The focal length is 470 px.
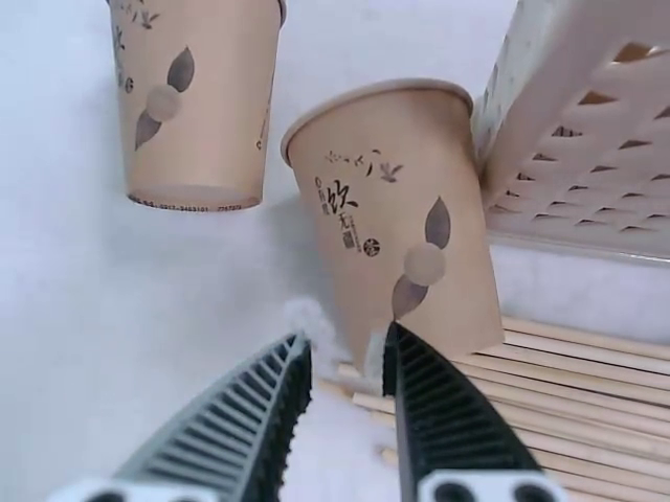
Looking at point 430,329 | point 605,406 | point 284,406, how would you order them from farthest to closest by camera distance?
point 605,406
point 430,329
point 284,406

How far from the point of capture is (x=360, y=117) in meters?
0.143

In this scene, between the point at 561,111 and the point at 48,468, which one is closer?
the point at 561,111

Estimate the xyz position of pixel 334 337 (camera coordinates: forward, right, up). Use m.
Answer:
(0.211, 0.004, -0.040)

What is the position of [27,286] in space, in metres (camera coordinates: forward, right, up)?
(0.224, -0.139, -0.018)

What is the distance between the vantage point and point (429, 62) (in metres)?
0.227

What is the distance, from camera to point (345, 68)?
0.229 meters

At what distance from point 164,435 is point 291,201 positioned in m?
0.141

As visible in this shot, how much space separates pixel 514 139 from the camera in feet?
0.426

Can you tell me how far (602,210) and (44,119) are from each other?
24.6 centimetres

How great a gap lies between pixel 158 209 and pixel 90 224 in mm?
33

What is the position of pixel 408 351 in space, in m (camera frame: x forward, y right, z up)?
(0.123, 0.022, -0.027)

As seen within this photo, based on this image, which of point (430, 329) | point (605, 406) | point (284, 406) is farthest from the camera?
point (605, 406)

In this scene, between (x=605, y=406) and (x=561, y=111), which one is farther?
(x=605, y=406)

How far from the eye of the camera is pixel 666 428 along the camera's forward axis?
18.5 cm

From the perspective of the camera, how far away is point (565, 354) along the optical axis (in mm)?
194

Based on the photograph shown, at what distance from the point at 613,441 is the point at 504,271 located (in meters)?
0.078

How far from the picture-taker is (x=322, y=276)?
0.217 m

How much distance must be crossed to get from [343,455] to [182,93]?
153mm

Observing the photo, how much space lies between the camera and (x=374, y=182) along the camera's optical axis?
0.144 meters

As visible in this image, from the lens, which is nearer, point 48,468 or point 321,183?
point 321,183

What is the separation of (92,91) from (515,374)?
0.764 feet

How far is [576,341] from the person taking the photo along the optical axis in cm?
19.4
